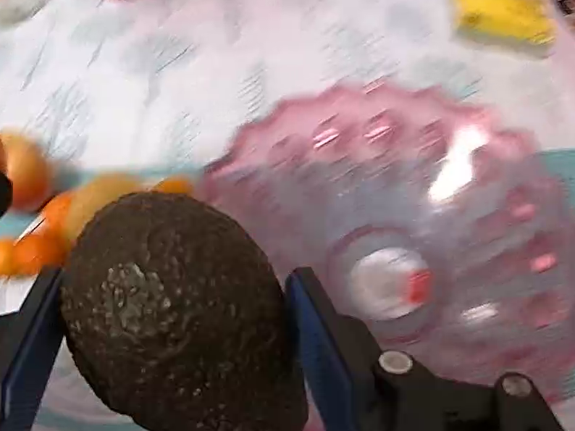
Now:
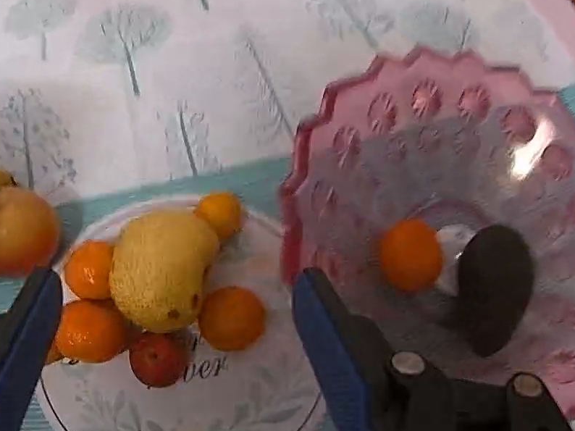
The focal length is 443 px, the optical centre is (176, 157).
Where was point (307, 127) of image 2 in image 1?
[248, 125]
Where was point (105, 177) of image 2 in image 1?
[107, 154]
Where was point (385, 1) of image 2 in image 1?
[398, 53]
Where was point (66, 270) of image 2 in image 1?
[46, 209]
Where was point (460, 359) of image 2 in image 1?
hidden
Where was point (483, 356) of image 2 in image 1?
hidden
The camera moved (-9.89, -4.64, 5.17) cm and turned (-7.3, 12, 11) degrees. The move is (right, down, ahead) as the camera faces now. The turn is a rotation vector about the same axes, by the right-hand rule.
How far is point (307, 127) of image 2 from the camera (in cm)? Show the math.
Same point in image 1: (248, 125)
Lens distortion: small
Without the rotation = (248, 125) rotated by (7.3, -12, -11) degrees = (143, 64)
Shift in x = 143 - 307 = -164 px
Pixels from centre = 143 - 176 = -33 px
Depth = (focal length × move right - pixels from centre × move ahead) / shift = (443 × (-9.89) - (-33) × 5.17) / (-164) = (-4381.27 - (-170.61)) / (-164) = -4210.66 / (-164) = 25.7 cm
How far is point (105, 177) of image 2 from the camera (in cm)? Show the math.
Same point in image 1: (107, 154)
Lens distortion: small
Without the rotation = (107, 154) rotated by (7.3, -12, -11) degrees = (2, 119)
Shift in x = 2 - 105 = -103 px
Pixels from centre = 2 - 176 = -174 px
Depth = (focal length × move right - pixels from centre × move ahead) / shift = (443 × (-9.89) - (-174) × 5.17) / (-103) = (-4381.27 - (-899.58)) / (-103) = -3481.69 / (-103) = 33.8 cm
